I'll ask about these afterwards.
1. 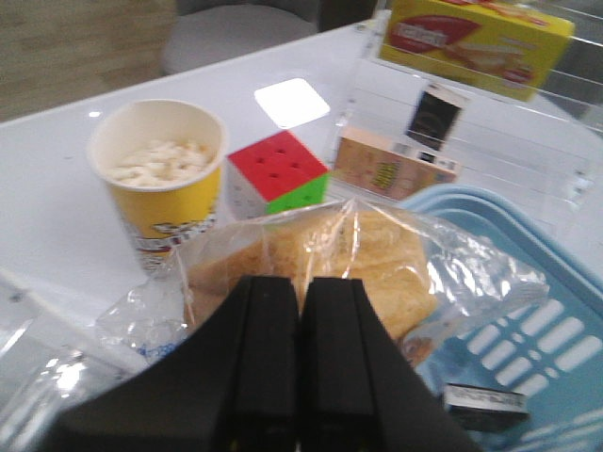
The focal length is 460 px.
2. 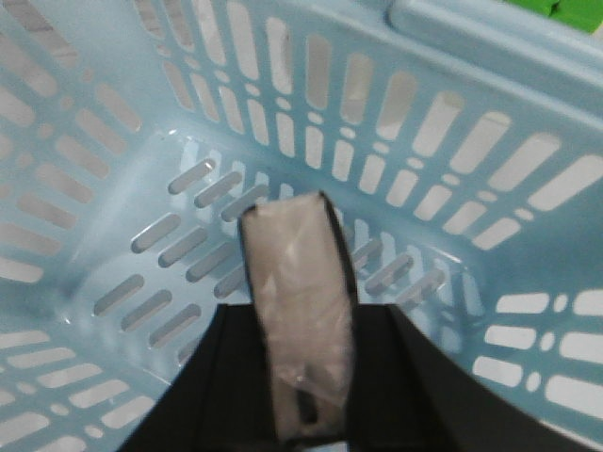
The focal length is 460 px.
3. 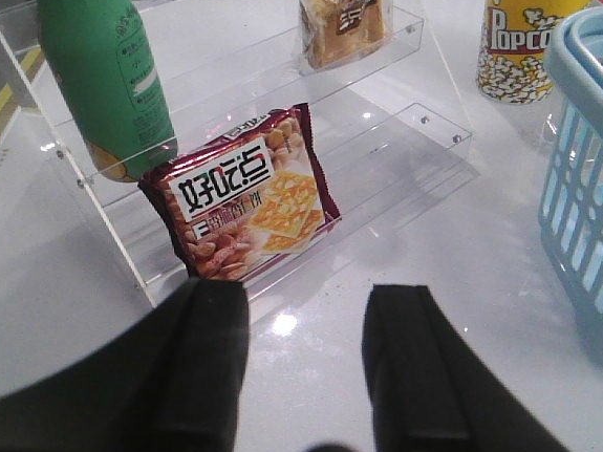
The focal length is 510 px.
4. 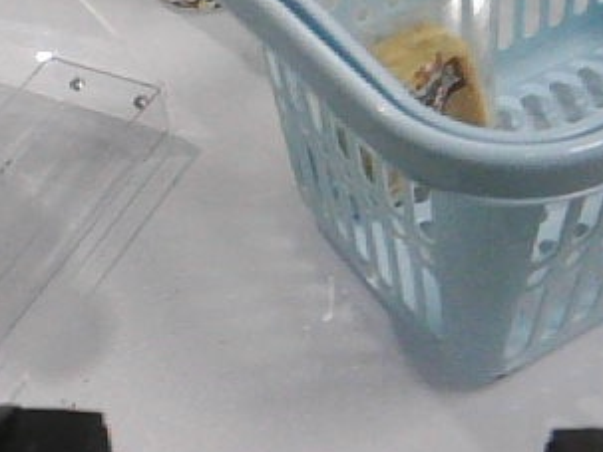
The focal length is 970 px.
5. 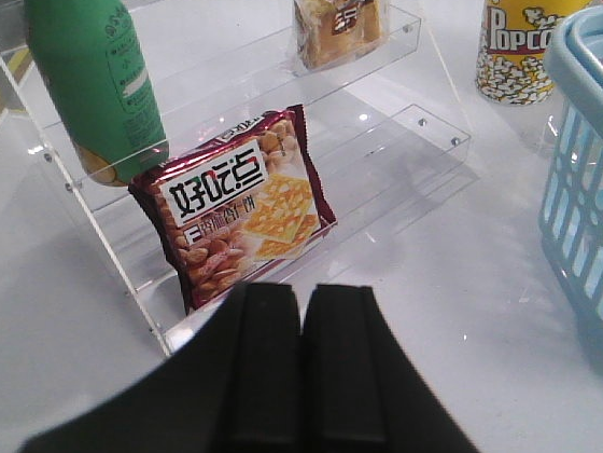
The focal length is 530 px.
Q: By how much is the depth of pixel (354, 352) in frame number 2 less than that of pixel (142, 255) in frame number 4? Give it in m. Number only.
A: 0.434
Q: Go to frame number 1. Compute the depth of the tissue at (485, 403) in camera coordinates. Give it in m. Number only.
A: 0.409
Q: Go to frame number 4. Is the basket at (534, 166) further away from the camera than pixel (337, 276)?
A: no
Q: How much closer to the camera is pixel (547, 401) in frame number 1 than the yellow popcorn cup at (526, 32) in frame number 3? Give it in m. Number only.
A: 0.127
